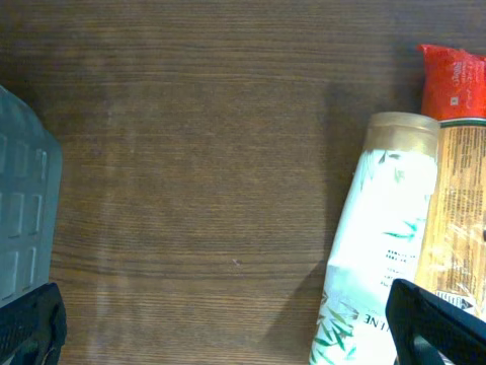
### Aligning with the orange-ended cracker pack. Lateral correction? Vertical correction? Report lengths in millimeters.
Roughly 179 millimeters right and 27 millimeters up.

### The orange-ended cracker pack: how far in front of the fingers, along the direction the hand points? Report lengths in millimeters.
Roughly 162 millimeters ahead of the tips.

